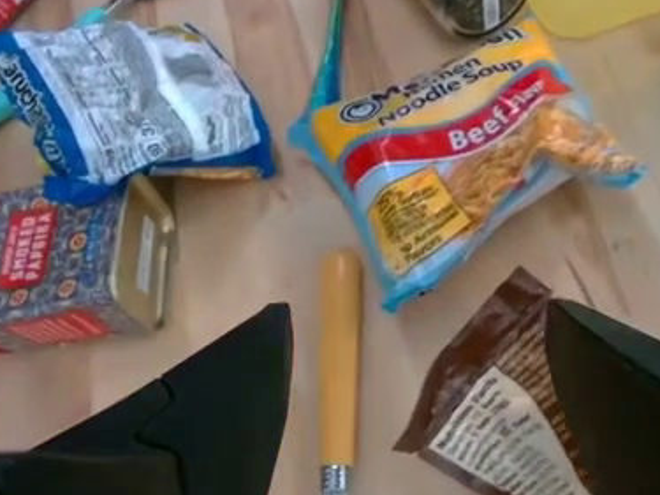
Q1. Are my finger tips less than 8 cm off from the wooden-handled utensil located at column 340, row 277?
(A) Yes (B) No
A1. B

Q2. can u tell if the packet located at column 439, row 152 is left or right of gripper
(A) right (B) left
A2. A

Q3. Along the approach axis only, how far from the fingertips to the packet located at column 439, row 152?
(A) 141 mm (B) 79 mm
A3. A

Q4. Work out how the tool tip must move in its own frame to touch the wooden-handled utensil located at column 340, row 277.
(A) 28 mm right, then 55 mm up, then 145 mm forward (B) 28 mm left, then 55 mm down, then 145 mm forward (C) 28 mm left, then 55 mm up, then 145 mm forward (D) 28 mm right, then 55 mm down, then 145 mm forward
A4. B

